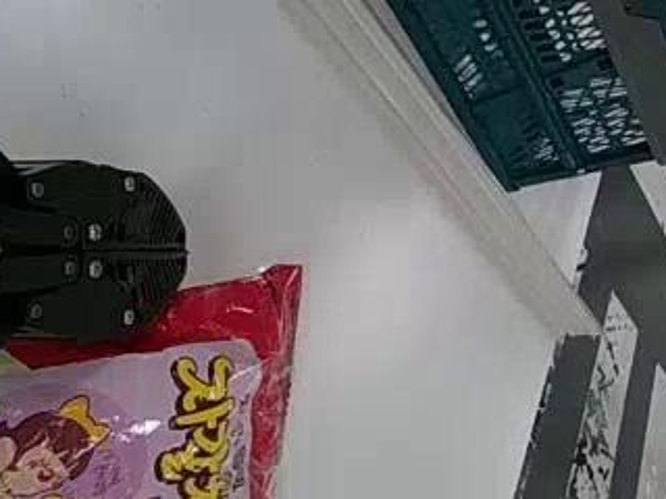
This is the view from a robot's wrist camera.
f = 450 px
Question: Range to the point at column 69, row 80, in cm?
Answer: Roughly 20.9cm from the viewpoint.

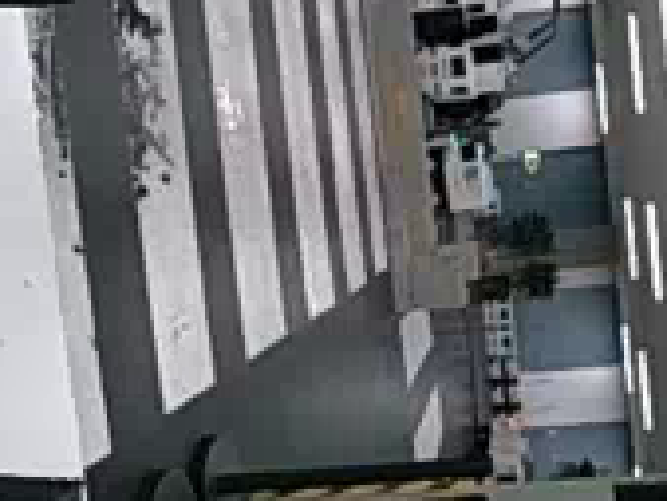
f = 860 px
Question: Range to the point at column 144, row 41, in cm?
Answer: Roughly 254.3cm from the viewpoint.

